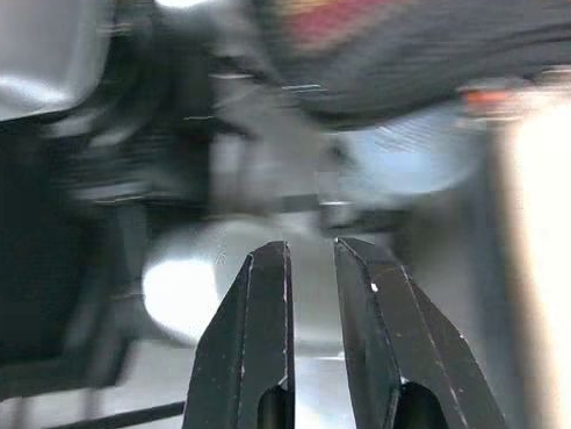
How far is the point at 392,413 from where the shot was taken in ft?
0.216

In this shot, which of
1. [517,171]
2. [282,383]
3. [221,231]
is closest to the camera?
[282,383]

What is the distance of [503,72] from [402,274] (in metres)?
0.124

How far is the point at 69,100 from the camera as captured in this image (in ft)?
0.617

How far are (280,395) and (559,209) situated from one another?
0.456ft

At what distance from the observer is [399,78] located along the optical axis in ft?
0.592

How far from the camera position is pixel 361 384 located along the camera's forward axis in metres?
0.077

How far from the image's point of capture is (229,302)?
76mm

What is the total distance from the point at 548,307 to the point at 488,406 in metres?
0.109

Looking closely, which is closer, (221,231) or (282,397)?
(282,397)

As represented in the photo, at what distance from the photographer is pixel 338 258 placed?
0.098 m

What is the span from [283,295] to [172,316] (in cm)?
20.5

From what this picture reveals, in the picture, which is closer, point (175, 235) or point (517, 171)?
point (517, 171)

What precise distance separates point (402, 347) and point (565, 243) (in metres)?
0.120

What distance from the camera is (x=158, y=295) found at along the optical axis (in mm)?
270

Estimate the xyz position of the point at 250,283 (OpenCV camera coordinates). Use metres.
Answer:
(-0.006, 0.012, 0.080)

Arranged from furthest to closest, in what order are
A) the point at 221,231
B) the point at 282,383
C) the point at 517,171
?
the point at 221,231 > the point at 517,171 > the point at 282,383

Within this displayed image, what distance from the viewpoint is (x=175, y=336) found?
0.892 feet

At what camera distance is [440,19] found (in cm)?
17.5

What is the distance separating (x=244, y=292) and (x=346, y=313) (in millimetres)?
23

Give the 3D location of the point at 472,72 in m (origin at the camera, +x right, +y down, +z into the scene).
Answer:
(0.070, -0.053, 0.173)

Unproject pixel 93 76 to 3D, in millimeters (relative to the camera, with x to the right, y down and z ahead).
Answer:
(-86, -62, 197)
